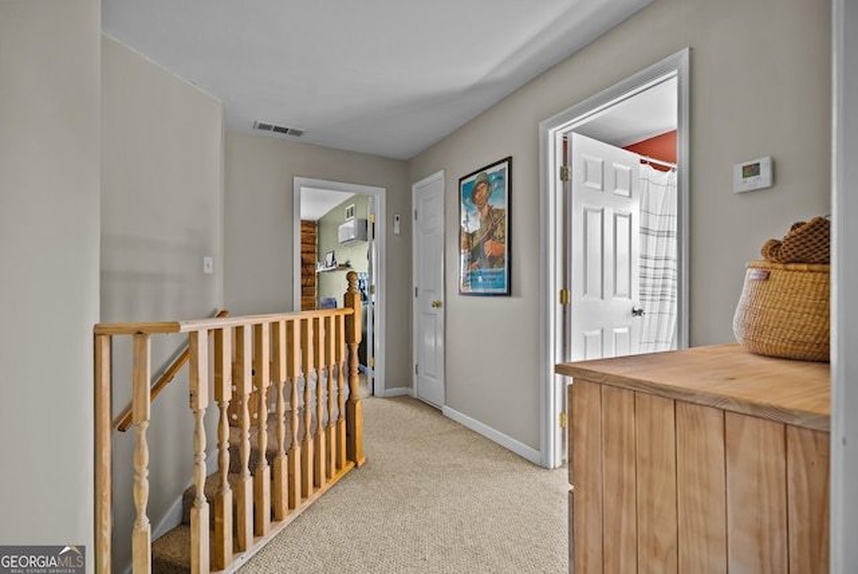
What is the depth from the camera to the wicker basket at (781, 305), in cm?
96.7
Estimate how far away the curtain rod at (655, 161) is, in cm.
321.7
